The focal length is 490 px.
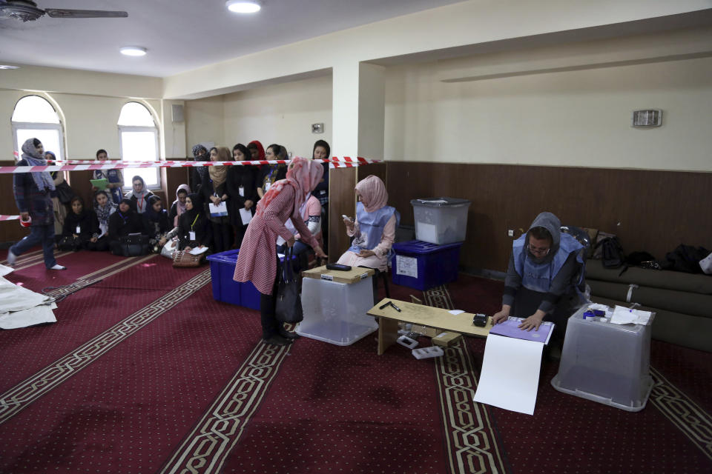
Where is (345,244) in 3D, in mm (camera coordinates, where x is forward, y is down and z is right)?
(5793, 84, -128)

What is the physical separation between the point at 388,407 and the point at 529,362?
88cm

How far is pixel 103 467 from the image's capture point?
2332mm

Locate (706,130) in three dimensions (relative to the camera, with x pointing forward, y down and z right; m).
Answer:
(4.22, -0.92, 3.04)

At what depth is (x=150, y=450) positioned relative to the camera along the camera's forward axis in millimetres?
2469

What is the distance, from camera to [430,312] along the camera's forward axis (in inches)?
136

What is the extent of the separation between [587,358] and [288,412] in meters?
1.81

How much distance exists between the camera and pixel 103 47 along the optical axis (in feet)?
20.4

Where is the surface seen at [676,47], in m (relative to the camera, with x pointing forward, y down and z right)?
(4.15, -1.61, 2.73)

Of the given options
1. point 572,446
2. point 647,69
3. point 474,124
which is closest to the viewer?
point 572,446

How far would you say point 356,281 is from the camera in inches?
144

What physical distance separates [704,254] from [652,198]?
69 centimetres

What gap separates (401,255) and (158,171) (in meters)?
6.09

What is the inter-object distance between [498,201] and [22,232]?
23.4ft

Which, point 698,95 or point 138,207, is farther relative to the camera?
point 138,207

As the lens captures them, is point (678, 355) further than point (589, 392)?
Yes

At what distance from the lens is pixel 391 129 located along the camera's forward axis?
6.44 meters

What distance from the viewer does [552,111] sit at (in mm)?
5117

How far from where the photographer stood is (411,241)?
222 inches

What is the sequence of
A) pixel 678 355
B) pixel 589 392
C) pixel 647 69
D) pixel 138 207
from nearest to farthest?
pixel 589 392, pixel 678 355, pixel 647 69, pixel 138 207

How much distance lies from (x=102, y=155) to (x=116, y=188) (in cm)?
68

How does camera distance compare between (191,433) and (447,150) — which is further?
(447,150)

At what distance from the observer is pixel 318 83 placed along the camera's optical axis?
298 inches
